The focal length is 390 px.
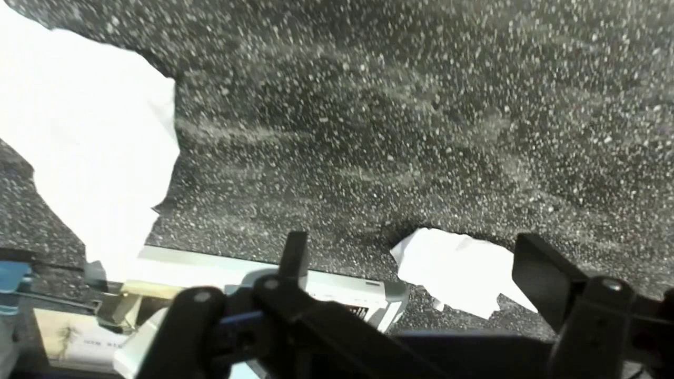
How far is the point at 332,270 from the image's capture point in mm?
394

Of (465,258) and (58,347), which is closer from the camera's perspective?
(465,258)

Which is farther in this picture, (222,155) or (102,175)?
(222,155)

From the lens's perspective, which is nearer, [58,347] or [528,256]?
[528,256]

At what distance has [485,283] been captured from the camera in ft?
1.13

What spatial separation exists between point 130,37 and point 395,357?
0.863 ft

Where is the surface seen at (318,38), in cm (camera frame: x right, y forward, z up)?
(-1.3, 25.4, 10.1)

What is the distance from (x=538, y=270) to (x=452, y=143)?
185 millimetres

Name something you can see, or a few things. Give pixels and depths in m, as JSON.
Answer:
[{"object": "smaller paper", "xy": [453, 268], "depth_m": 0.342}, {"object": "larger paper", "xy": [99, 137], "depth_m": 0.254}]

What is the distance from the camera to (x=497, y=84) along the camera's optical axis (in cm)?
27.7

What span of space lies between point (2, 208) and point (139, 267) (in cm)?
12.1

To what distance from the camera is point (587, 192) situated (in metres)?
0.34

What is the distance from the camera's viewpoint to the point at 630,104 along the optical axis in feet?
0.94

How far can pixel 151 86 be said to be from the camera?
0.25 m

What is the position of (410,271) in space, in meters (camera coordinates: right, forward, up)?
(0.060, 0.325, -0.067)

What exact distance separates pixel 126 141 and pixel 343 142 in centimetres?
15.2

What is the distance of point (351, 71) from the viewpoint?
0.27 metres

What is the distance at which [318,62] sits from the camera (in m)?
0.26
